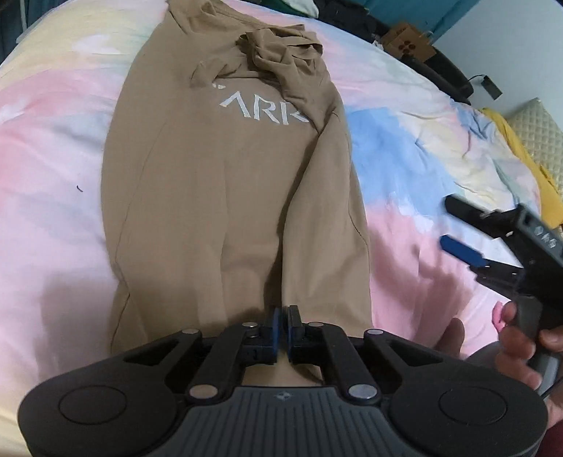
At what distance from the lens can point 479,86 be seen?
138.5 cm

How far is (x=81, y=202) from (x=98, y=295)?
0.069 metres

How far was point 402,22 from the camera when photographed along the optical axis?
139.2cm

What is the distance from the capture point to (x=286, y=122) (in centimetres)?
28.4

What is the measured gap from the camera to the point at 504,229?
191 mm

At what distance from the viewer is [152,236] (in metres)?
0.164

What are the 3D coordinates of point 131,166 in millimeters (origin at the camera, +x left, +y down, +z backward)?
(113, -48, -181)

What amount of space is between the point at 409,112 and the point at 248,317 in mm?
545

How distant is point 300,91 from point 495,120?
150.0 cm

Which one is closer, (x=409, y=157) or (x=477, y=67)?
(x=409, y=157)

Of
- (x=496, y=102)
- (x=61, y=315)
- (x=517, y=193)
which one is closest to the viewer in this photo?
(x=61, y=315)

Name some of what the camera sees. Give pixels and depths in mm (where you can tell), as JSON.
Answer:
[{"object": "cardboard box", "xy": [405, 45], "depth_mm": 1464}, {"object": "quilted headboard", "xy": [543, 125]}, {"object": "yellow cloth", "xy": [549, 199]}, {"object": "pastel bedsheet", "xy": [45, 176]}, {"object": "tan shirt", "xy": [216, 194], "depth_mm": 199}]

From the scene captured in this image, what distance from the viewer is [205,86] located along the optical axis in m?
0.257

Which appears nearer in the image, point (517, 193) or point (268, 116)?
point (268, 116)

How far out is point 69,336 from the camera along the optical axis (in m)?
0.117

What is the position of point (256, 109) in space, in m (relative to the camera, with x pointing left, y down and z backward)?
(0.027, -0.128, -0.276)

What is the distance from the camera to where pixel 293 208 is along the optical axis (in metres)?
0.220

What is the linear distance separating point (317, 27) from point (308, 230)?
1.976 ft
